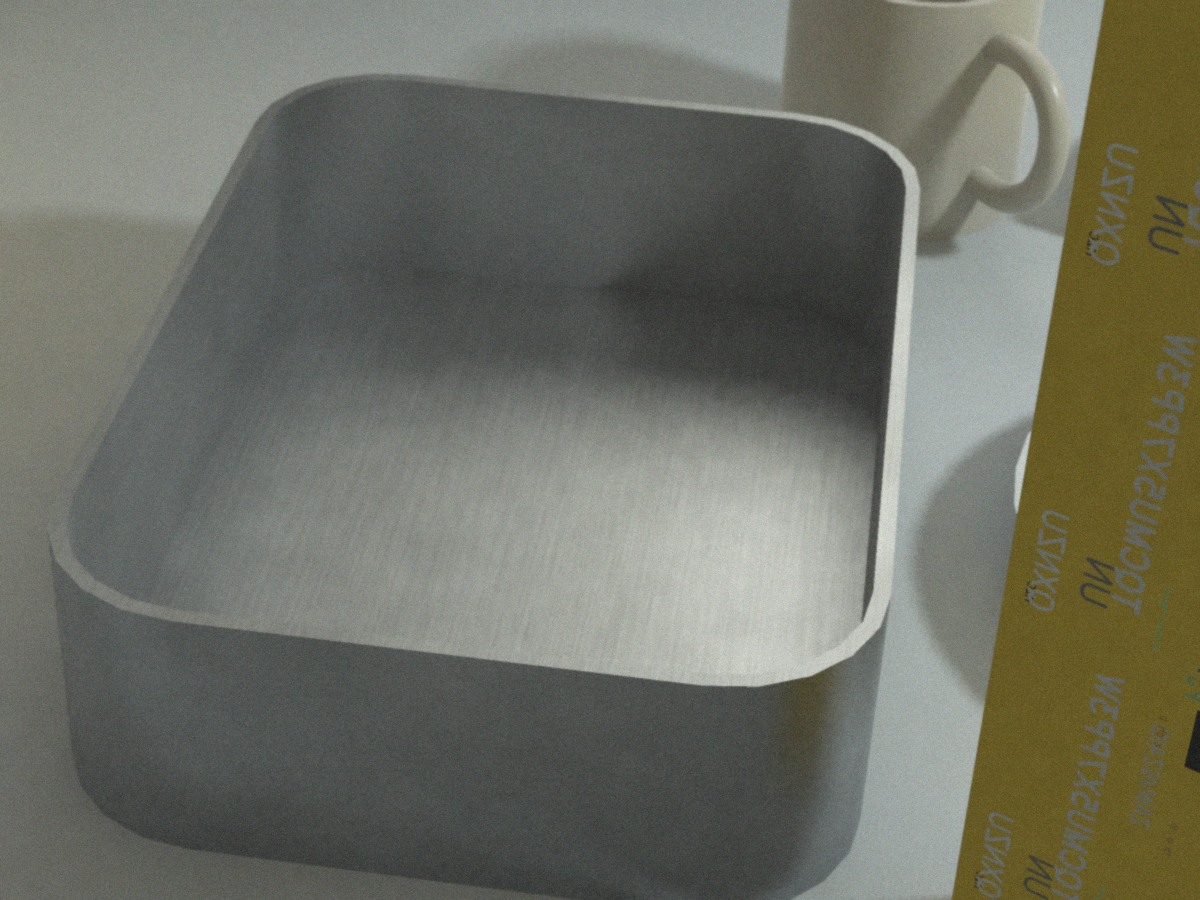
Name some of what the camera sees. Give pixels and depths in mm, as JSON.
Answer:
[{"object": "mug", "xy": [936, 97], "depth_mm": 804}]

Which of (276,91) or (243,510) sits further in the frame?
(276,91)

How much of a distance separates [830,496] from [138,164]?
28.8cm

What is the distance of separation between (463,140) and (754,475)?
14.5cm

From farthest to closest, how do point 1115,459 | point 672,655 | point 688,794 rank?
1. point 672,655
2. point 688,794
3. point 1115,459

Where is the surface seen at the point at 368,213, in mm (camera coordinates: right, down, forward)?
(-73, -75, 791)

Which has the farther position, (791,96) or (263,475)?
(791,96)

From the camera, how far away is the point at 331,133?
0.77m

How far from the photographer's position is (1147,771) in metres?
0.49

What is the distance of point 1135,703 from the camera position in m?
0.48

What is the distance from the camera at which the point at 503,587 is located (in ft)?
2.21

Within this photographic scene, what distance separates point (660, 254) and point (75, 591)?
27.8 centimetres

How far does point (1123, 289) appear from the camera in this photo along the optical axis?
437mm

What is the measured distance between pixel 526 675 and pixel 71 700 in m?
0.12

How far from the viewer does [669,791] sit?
0.56 metres

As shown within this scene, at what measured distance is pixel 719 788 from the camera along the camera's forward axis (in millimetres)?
560

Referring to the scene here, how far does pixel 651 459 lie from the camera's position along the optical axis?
724mm

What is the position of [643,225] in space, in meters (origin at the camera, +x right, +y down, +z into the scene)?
(0.014, -0.070, 0.783)
